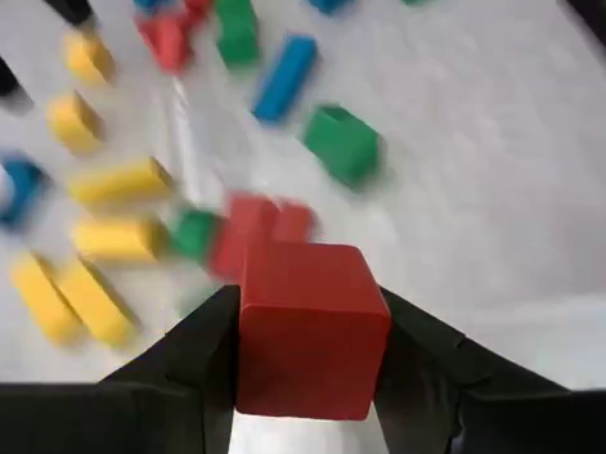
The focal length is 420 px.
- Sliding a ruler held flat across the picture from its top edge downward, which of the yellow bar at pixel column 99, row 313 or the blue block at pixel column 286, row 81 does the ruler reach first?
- the blue block
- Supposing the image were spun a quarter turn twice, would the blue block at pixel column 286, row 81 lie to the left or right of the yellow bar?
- left
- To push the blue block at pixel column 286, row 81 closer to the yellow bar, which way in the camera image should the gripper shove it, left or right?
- left
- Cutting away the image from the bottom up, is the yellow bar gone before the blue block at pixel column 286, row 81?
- yes
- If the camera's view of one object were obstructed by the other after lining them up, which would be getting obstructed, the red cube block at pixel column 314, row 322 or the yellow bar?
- the yellow bar
